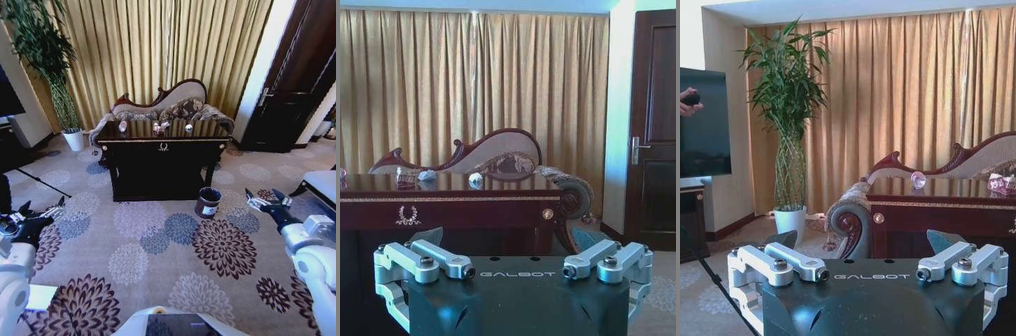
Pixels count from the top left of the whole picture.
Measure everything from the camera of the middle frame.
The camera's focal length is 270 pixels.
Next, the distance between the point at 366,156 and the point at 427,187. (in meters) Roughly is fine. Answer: 2.4
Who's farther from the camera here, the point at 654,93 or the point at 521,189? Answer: point at 654,93
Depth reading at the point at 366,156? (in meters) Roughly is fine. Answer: 3.1
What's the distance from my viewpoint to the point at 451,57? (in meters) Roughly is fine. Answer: 3.0
